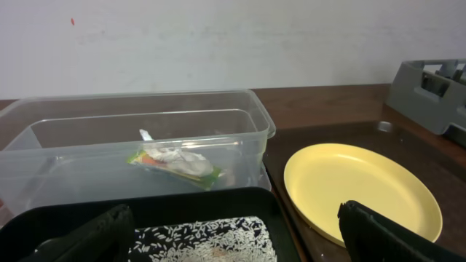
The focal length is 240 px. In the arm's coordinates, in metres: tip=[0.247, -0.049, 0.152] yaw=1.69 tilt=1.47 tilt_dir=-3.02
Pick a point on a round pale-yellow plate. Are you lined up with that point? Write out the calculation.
Round pale-yellow plate: at (337, 173)
Going straight down, the gripper lands: below the image
Gap right in the image ≈ 0.159 m
Gap up in the image ≈ 0.203 m
Image right, in the arm's axes = (cos(yaw), sin(yaw)) = (cos(1.69), sin(1.69)) = (-0.119, 0.993)
Image up, in the arm's axes = (-sin(yaw), cos(yaw)) = (-0.993, -0.119)
Move = gap right · image right + gap up · image up = 0.159 · (-0.119, 0.993) + 0.203 · (-0.993, -0.119) = (-0.221, 0.134) m
Target = tip + move = (0.247, -0.049) + (-0.221, 0.134) = (0.026, 0.085) m
Length of the move = √((-0.221)² + 0.134²) = 0.258 m
Lined up (within 0.02 m)? 0.258 ≥ 0.02, so no
